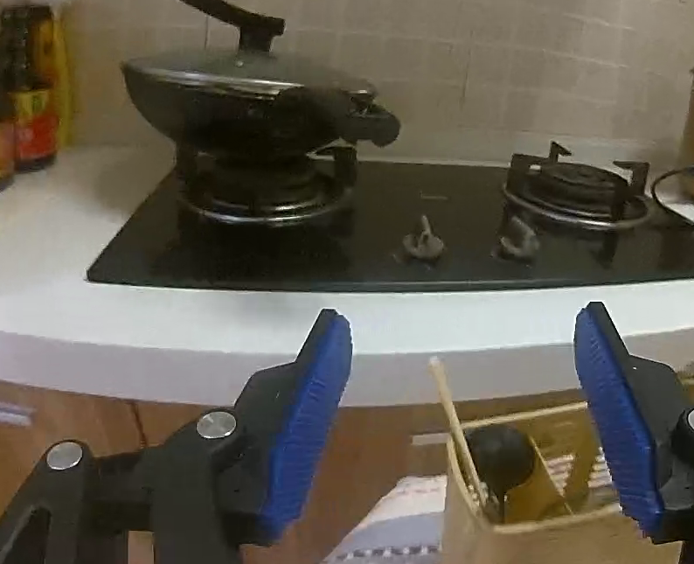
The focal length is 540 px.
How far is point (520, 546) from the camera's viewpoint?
21.4 centimetres

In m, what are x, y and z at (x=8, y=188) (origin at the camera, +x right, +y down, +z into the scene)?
(-0.476, -0.100, 0.630)

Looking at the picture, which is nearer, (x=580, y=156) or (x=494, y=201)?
(x=494, y=201)

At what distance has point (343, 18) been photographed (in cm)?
80.9

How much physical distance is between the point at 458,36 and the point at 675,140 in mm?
520

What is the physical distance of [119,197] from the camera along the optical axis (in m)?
0.632

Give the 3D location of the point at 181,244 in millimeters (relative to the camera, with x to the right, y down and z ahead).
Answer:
(-164, -32, 511)

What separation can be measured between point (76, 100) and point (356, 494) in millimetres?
789

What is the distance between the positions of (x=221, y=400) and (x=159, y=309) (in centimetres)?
8.6

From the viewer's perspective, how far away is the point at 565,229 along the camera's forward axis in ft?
1.964

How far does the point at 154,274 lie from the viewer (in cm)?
45.5

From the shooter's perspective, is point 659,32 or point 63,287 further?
point 659,32

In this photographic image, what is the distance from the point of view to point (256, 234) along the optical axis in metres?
0.545

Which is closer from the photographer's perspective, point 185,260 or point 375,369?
point 375,369

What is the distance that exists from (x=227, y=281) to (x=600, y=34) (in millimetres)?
811

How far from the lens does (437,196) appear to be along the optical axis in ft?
2.238

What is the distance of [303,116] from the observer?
489mm
